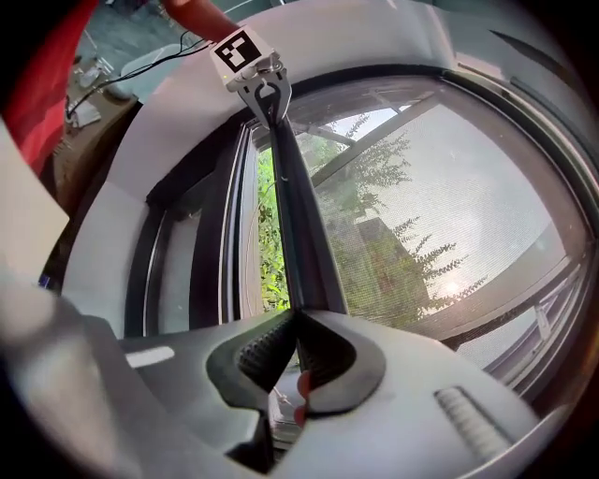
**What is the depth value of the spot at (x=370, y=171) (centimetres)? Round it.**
In this image, the depth of the spot at (x=370, y=171) is roughly 45 centimetres.

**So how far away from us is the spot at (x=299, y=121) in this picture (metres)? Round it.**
The estimated depth of the spot at (x=299, y=121) from the camera is 0.39 metres.

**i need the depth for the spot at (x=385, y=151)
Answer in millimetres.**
In camera coordinates, the spot at (x=385, y=151) has a depth of 418 millimetres.

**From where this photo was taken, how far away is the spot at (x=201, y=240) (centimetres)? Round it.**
Along the camera's viewing axis, the spot at (x=201, y=240) is 20 centimetres out.

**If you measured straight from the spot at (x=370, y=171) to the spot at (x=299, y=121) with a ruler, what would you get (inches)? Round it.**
The vector from the spot at (x=370, y=171) to the spot at (x=299, y=121) has a length of 12 inches.

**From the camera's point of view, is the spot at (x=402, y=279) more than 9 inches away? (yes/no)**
Yes.

